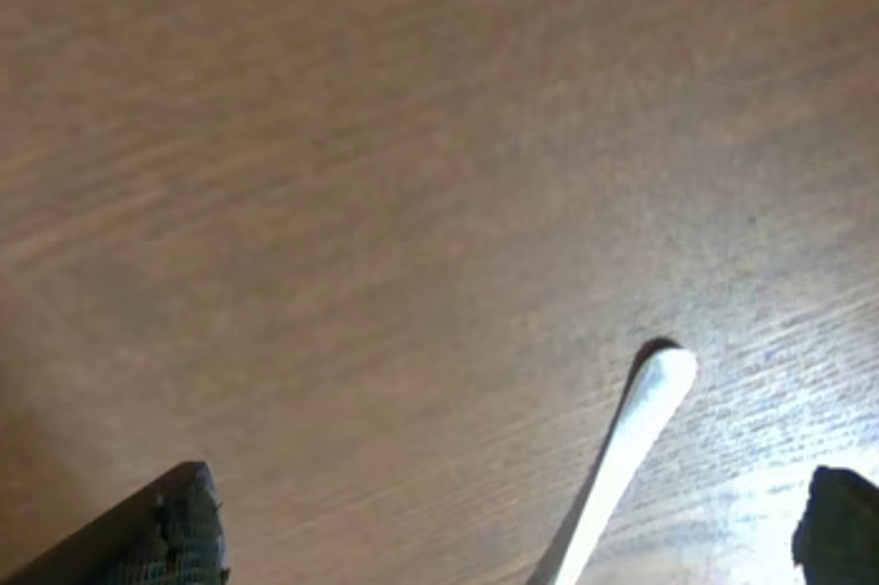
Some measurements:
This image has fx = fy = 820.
how far forward along the gripper's pointing direction is the spoon at (661, 377) relative to the finger tips
Answer in a sentence.
Answer: To be level with the spoon at (661, 377), the gripper must still advance 0.144 m.
In which direction and by how much should the end effector translate sideways to align with the spoon at (661, 377)? Answer in a sentence.
Answer: Seen from the wrist camera, the spoon at (661, 377) is offset from the fingertips by 0.048 m to the right.
